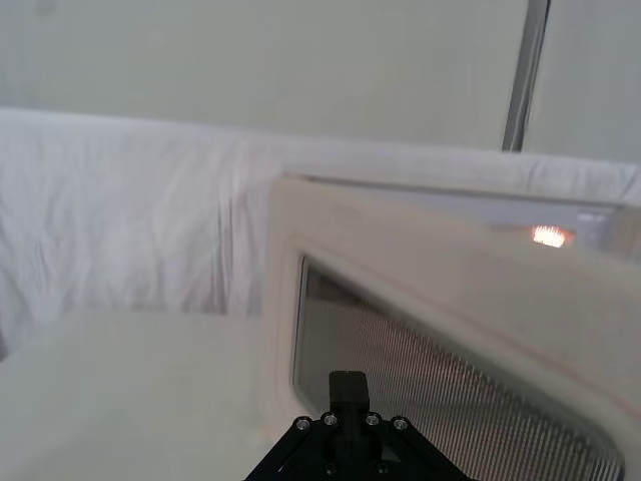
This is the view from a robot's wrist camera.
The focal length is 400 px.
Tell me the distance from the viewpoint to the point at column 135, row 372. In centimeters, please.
48.1 centimeters

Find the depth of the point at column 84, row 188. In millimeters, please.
655 millimeters

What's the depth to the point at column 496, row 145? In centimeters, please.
95.3 centimeters

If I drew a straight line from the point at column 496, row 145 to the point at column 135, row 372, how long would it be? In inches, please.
35.1 inches

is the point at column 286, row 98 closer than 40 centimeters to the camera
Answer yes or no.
no

